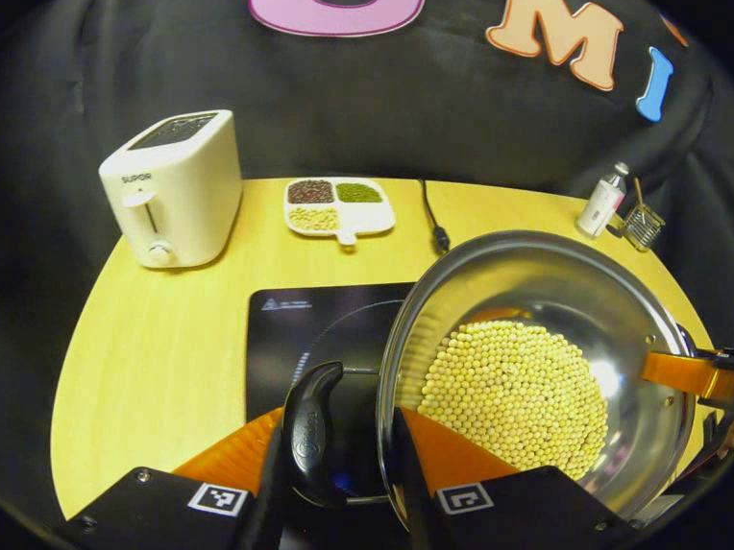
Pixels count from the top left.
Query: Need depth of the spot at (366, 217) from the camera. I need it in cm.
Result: About 41.7 centimetres
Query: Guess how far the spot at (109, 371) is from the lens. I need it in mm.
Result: About 213 millimetres
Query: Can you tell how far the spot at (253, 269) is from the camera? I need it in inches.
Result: About 13.3 inches
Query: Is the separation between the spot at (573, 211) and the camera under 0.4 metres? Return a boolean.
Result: False
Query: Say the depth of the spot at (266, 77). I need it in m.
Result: About 0.361 metres
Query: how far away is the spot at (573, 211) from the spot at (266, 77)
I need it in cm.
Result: About 67.9 centimetres
